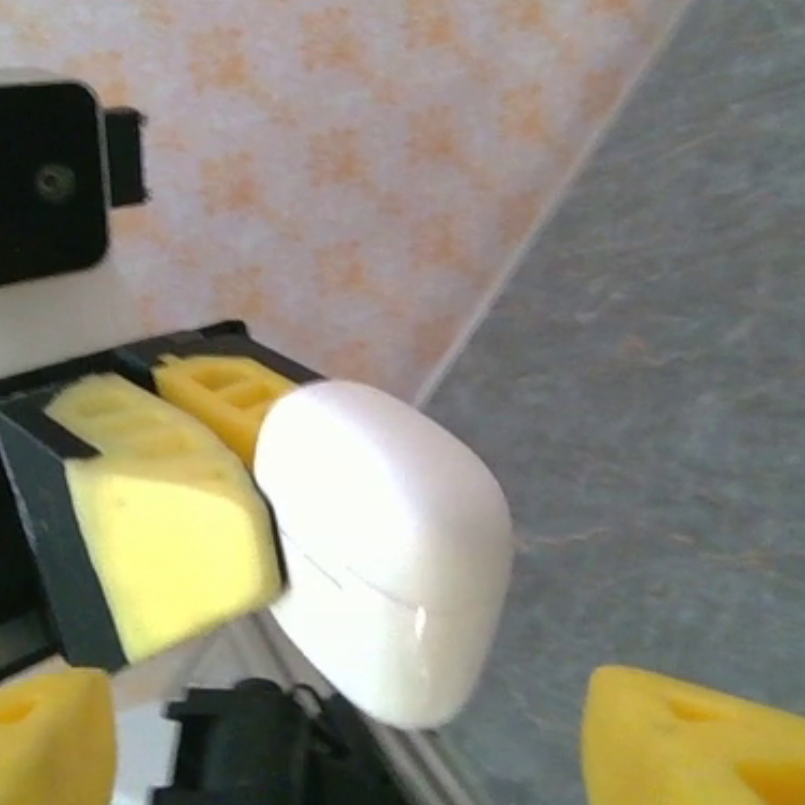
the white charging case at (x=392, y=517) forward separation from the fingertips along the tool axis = 1.9 centimeters
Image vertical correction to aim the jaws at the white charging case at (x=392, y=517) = up
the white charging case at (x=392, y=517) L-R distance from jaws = right by 0.5 centimeters
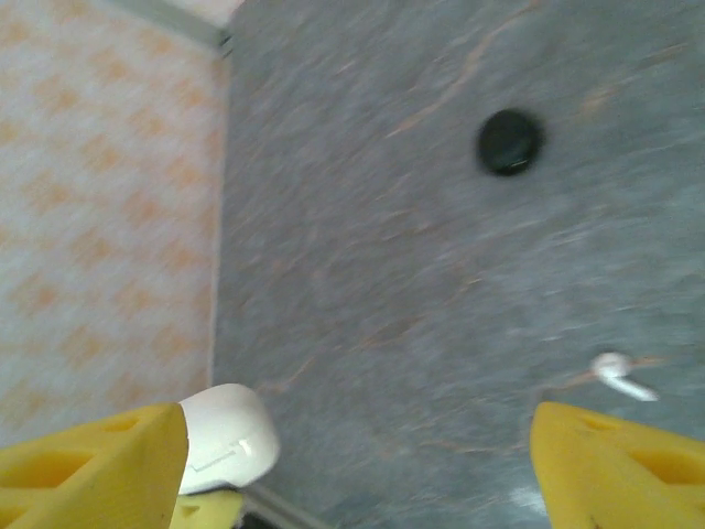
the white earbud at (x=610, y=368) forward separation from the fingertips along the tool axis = 13.6 centimeters
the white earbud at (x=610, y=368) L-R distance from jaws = right by 15.4 centimeters
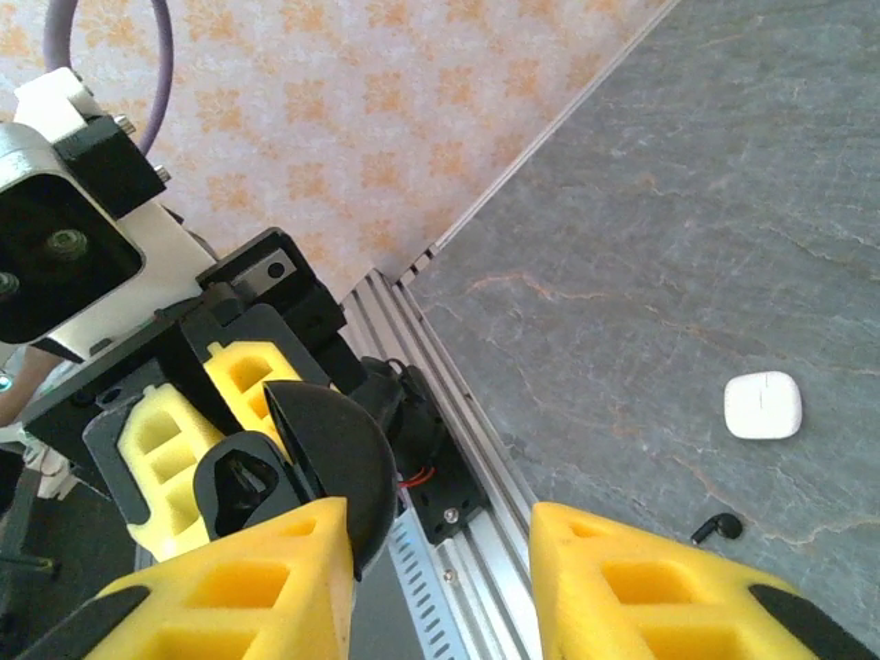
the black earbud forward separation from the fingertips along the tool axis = 18.4 centimeters
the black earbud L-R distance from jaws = right by 18.0 centimeters
